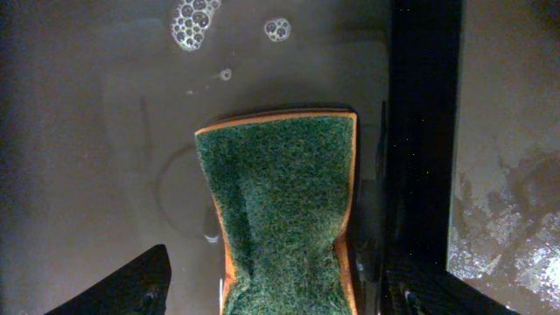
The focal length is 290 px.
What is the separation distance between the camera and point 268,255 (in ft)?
0.337

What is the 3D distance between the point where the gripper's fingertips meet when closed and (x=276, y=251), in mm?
7

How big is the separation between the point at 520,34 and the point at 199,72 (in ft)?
0.420

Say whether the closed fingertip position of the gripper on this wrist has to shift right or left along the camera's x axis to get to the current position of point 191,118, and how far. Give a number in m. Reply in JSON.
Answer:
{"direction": "left", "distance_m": 0.037}

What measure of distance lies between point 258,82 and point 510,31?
10.1 cm

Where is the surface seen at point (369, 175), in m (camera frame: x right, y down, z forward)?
(0.036, 0.007, 0.115)

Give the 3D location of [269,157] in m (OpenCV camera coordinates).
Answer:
(-0.004, 0.000, 0.100)

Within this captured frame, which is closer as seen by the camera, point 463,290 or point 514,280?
point 463,290

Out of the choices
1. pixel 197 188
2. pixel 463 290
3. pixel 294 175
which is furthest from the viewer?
pixel 197 188

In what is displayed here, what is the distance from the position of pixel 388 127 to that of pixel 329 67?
3.3 cm

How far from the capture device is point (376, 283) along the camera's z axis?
0.392 ft

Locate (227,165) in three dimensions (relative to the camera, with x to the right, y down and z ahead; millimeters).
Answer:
(-19, 3, 102)

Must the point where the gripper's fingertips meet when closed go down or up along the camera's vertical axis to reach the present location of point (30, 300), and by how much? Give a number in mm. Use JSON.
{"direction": "down", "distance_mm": 35}

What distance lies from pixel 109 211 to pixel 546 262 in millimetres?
188

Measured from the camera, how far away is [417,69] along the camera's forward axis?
0.347ft

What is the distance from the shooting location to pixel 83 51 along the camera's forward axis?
12.2 centimetres

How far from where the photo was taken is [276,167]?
0.100m

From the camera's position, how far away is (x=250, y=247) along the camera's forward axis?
0.341ft

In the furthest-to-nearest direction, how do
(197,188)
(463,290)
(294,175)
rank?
(197,188) > (294,175) > (463,290)

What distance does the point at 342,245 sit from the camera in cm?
10.2

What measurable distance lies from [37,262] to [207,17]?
5.45 inches

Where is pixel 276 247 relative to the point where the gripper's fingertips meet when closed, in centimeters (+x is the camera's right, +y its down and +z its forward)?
(-0.1, -0.2, 0.7)

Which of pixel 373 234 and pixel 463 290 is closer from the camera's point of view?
pixel 463 290

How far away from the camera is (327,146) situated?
9.8 cm

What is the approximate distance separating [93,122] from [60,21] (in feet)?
0.147

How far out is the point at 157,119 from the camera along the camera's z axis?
0.121 m

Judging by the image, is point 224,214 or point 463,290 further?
point 224,214
